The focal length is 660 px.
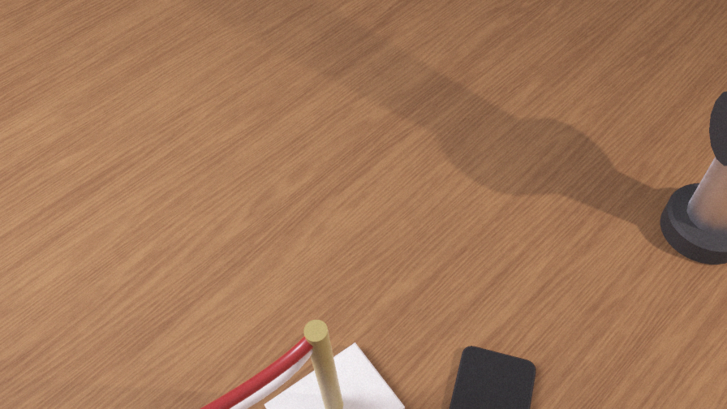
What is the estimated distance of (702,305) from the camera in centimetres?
72.9

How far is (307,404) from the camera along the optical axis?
66.9 cm

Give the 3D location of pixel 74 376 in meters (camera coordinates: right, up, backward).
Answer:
(-0.313, -0.187, -0.715)

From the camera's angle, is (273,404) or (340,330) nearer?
(273,404)

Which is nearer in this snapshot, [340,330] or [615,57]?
[340,330]

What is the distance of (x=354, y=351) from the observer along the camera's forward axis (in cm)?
70.0

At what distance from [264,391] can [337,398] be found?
0.113 m

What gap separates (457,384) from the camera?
0.681 metres

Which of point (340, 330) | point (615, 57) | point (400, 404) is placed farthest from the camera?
point (615, 57)

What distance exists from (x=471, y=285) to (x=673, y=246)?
0.240 metres

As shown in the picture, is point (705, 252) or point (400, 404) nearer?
point (400, 404)

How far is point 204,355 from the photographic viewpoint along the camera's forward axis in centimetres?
72.3

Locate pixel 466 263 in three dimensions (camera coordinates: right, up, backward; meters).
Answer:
(0.120, -0.069, -0.775)

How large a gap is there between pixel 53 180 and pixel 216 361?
36.3 cm

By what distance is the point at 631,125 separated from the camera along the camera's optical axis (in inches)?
35.00

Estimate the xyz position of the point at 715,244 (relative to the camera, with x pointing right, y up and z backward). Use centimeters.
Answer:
(39.0, -4.5, -73.3)

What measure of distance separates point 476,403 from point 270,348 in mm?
227

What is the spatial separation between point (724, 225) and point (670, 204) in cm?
6.3

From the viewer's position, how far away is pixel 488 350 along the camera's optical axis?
701mm

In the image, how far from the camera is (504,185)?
0.840 meters

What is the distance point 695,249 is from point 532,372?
24.1 cm

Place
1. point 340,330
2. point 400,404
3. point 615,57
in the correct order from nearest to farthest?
1. point 400,404
2. point 340,330
3. point 615,57

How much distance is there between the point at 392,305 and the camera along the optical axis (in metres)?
0.747
